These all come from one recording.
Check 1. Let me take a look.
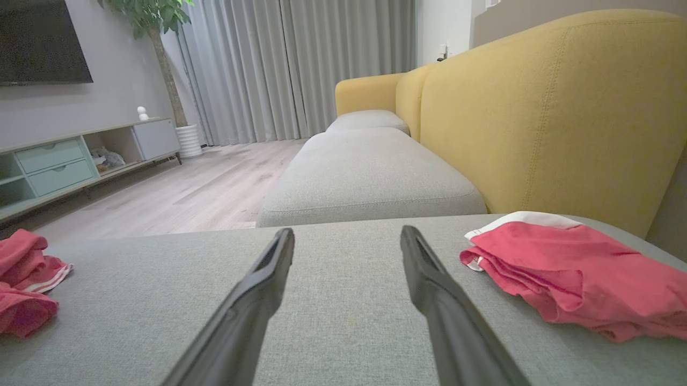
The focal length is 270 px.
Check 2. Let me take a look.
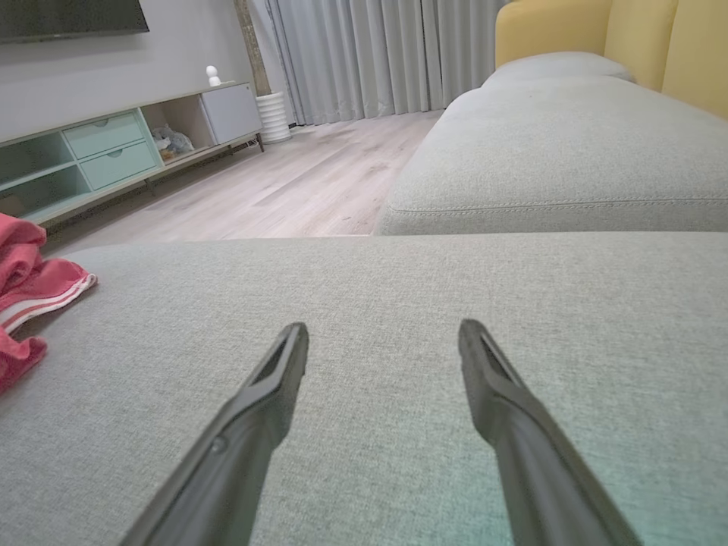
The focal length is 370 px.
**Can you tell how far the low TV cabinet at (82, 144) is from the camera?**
1831 millimetres

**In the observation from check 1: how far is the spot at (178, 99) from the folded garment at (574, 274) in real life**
3700 millimetres

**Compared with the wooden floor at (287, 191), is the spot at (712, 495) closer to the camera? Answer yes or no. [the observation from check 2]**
yes

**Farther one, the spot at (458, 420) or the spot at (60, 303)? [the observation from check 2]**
the spot at (60, 303)

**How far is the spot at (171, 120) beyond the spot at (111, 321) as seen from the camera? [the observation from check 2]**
2306 millimetres

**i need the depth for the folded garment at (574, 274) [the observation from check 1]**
199 millimetres

